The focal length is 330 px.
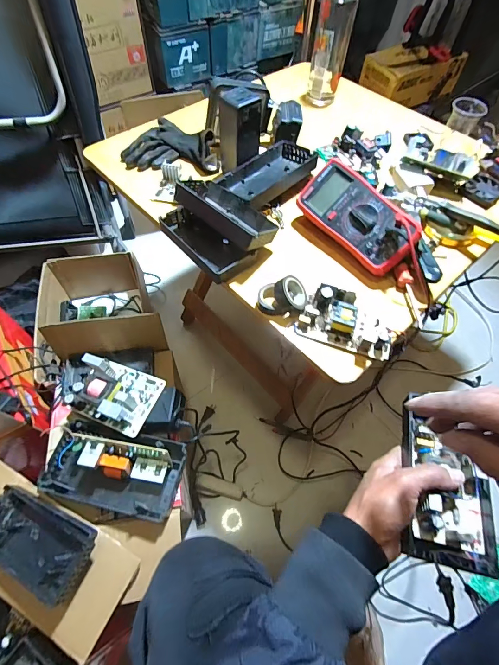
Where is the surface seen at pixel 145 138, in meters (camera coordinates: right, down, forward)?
(-0.194, -0.362, 0.622)

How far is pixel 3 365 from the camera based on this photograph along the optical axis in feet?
2.26

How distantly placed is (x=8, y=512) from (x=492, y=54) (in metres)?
2.67

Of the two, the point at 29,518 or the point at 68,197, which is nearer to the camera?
the point at 29,518

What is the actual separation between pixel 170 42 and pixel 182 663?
1496 millimetres

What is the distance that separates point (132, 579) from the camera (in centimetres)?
51.2

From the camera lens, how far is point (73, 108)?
743 mm

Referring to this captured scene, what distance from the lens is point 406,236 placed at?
44.1 cm

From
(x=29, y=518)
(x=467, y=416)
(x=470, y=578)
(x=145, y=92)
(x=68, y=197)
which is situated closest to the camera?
(x=467, y=416)

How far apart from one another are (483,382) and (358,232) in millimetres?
823

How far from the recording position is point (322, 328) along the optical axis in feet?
1.46

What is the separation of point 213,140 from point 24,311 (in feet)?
2.60

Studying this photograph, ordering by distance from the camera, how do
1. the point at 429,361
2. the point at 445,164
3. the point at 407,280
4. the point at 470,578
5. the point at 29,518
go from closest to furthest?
the point at 407,280 → the point at 29,518 → the point at 445,164 → the point at 470,578 → the point at 429,361

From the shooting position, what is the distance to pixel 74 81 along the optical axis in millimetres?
708

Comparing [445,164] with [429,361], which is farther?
[429,361]

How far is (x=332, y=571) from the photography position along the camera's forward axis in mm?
299

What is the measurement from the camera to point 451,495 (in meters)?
0.33

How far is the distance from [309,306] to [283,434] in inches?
21.24

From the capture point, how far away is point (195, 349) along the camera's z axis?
1.07 meters

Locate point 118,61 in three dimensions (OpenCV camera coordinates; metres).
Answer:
(-0.434, -0.896, 1.101)

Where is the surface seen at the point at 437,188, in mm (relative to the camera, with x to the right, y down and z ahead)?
(356, -274, 631)

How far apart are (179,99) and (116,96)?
0.722ft

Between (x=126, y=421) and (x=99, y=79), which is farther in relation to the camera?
(x=99, y=79)
